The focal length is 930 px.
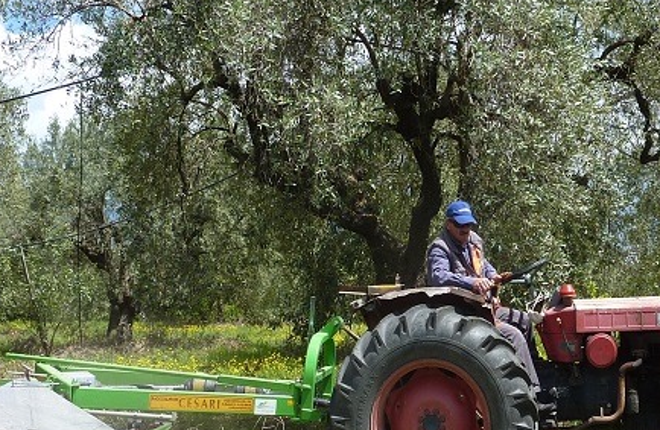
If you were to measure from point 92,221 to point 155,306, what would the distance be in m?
5.57

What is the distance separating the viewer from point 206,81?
8.37 metres

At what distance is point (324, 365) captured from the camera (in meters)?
6.83

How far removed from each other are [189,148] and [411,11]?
373 centimetres

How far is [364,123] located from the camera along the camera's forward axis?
8.62m

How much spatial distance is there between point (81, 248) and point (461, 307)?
745 inches

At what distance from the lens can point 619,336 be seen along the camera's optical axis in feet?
20.9

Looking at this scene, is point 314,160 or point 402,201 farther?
point 402,201

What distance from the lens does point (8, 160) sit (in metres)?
13.0

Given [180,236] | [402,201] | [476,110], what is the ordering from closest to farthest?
[476,110], [402,201], [180,236]

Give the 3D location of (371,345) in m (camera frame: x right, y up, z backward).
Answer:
(0.27, -0.83, -5.89)

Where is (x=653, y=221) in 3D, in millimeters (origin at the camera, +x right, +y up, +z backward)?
(4369, -82, -12435)

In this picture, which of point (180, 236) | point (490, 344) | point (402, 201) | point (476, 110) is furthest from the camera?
point (180, 236)

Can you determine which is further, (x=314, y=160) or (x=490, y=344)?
(x=314, y=160)

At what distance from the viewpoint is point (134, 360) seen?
1554cm

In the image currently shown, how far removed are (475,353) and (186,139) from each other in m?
5.69

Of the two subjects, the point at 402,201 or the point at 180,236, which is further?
the point at 180,236

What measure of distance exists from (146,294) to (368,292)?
16.3 metres

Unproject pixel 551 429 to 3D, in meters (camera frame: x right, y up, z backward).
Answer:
(1.49, -1.45, -6.23)

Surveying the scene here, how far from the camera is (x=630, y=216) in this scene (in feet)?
40.0

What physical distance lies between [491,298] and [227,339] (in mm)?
16236

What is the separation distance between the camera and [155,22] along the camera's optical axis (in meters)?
8.55

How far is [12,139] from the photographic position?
13304mm
